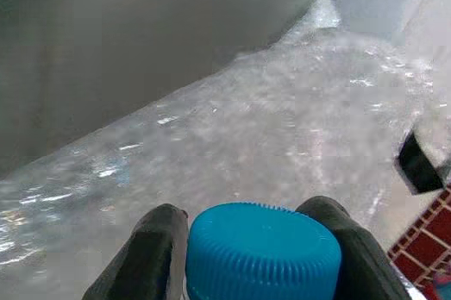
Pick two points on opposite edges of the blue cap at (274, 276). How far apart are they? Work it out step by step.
True span ≈ 3.0 cm
Edges: (186, 260), (335, 287)
Apparent span = sqrt((335 - 186)^2 + (287 - 260)^2) = 151 px
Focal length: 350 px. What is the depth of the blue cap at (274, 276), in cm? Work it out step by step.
Depth = focal length * true span / apparent span = 350 * 3.0 / 151 = 7.0 cm
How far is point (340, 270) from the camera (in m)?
0.071
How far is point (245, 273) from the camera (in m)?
0.064
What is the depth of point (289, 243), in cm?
7.0
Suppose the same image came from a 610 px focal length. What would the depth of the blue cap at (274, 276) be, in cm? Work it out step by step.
Depth = focal length * true span / apparent span = 610 * 3.0 / 151 = 12.1 cm
